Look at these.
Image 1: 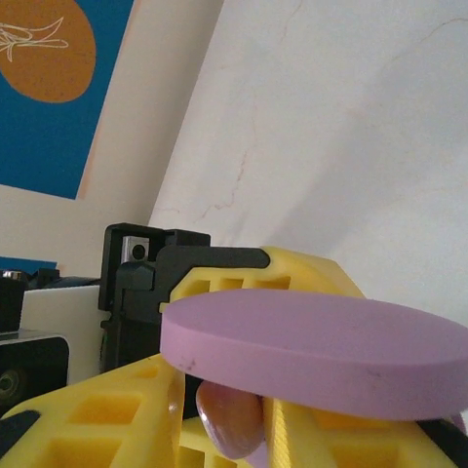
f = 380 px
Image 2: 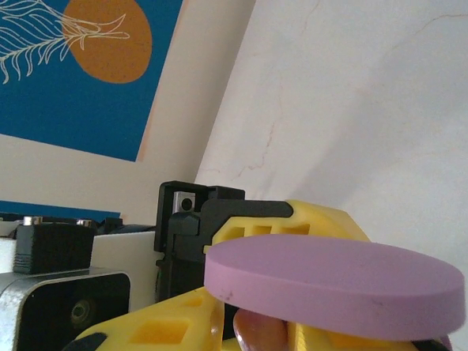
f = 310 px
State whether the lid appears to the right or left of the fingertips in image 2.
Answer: right
